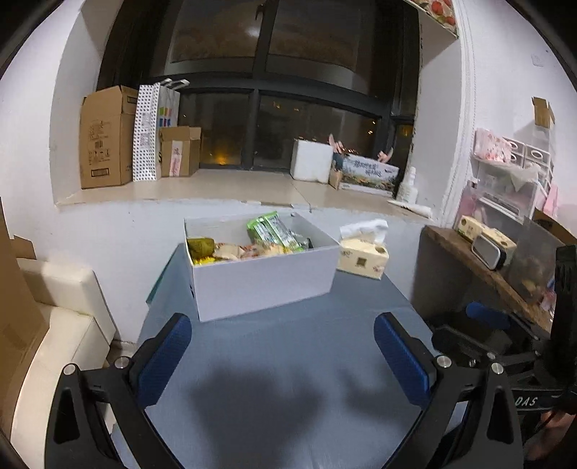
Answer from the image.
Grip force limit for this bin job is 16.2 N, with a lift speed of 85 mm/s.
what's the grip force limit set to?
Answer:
16.2 N
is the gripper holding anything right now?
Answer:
no, nothing
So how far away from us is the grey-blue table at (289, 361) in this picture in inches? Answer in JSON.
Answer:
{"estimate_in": 12.5}
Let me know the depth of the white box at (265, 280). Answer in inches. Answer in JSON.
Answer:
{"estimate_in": 14.9}
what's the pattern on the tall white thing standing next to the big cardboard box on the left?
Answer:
It has a repeating pattern of small dark marks on white.
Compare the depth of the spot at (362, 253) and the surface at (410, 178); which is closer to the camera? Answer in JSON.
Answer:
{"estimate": "spot at (362, 253)"}
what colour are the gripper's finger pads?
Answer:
dark blue
